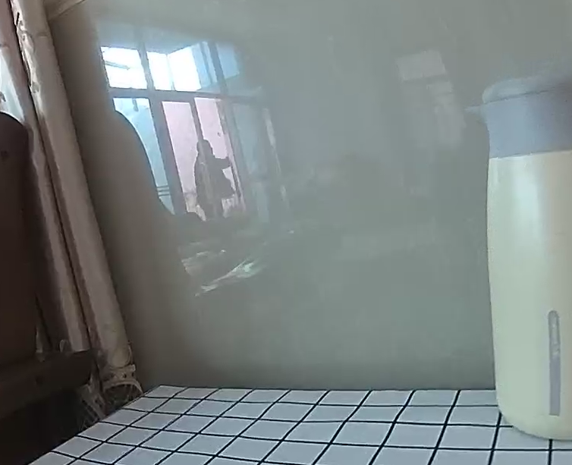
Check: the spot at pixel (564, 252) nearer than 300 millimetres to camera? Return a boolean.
false
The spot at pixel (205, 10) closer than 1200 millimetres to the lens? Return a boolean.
true
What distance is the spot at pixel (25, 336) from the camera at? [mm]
650 millimetres
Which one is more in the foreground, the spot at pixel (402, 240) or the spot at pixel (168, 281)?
the spot at pixel (402, 240)
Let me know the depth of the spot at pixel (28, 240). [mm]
696 millimetres
